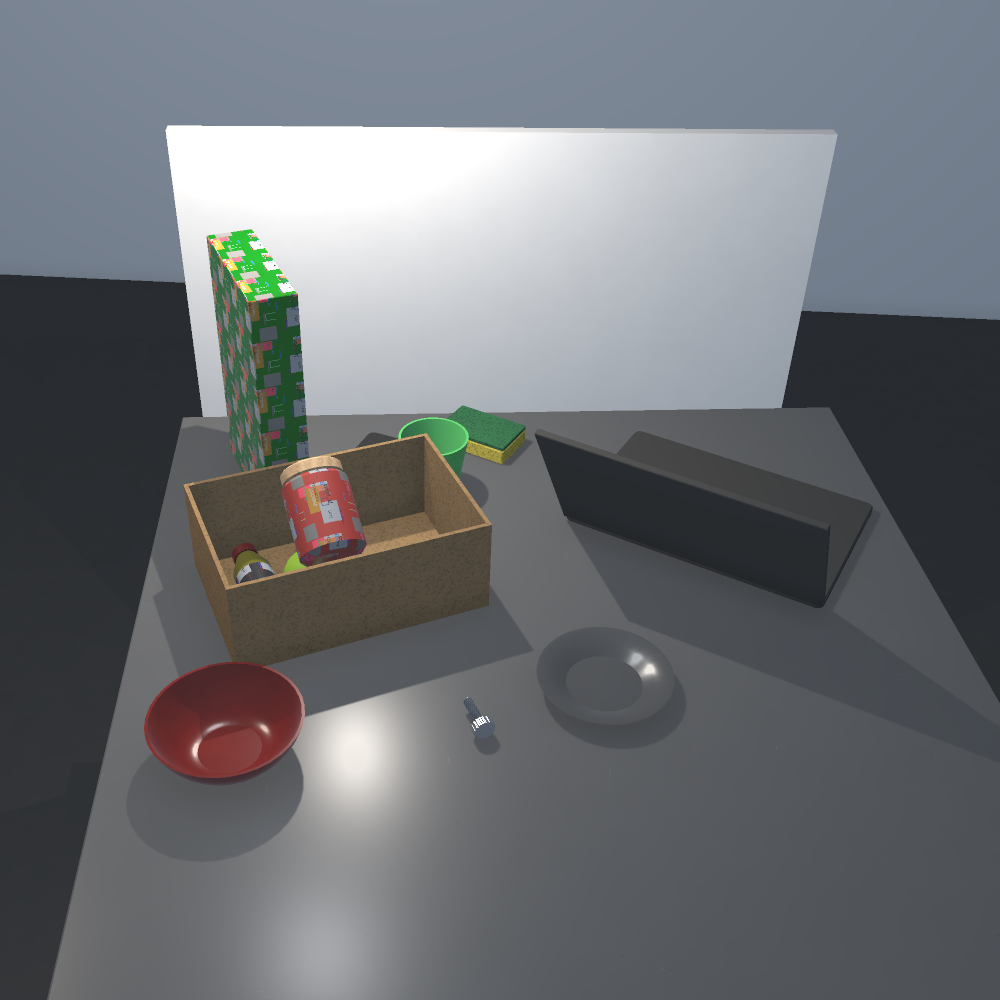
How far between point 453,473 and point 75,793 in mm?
1302

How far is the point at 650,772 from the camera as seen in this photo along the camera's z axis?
1.22 metres

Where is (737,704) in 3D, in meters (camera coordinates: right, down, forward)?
(0.257, 0.221, 1.298)

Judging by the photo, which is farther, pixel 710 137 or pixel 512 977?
pixel 710 137

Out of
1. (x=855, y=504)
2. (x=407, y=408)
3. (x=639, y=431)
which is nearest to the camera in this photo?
(x=855, y=504)

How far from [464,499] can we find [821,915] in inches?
23.18

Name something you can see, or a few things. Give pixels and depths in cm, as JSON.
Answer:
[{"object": "jar", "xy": [321, 511], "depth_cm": 131.4}, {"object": "laptop", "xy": [709, 512], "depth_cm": 133.4}]

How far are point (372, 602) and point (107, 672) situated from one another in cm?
143.4

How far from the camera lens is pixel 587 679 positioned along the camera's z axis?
1.31 meters

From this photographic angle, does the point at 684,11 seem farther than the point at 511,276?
Yes

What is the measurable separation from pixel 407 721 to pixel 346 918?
9.49 inches

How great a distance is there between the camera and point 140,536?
2937mm

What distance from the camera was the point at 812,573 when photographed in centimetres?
135.0

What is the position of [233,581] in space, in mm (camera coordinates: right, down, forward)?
(-317, 97, 1427)

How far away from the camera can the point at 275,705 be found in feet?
4.08

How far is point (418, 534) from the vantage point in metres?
1.51

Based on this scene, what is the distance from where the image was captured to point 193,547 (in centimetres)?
142.8

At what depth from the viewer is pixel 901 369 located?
12.276ft
